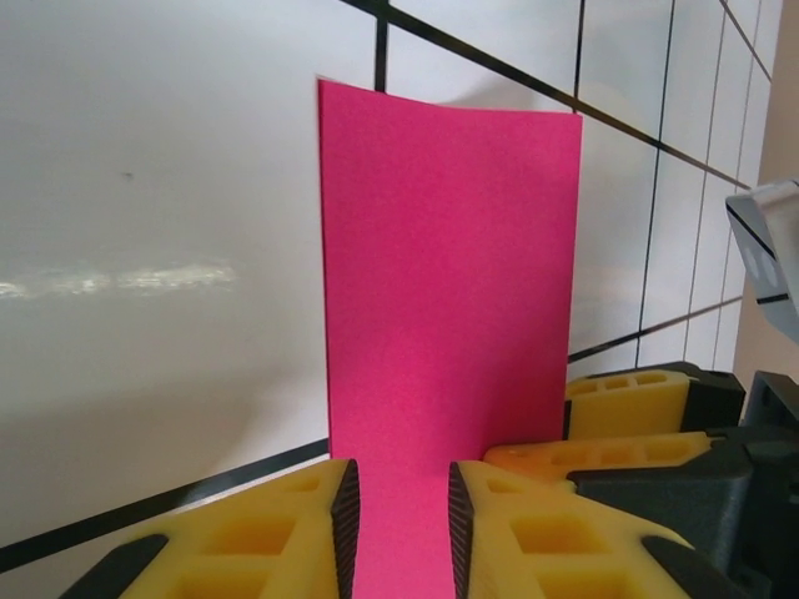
How far ahead along the tool axis is the pink paper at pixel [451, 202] from the TCP? Answer: 6.4 cm
what's the in-plane offset to the pink paper from the tool tip's line Answer: 1.3 cm to the right and 3.7 cm up
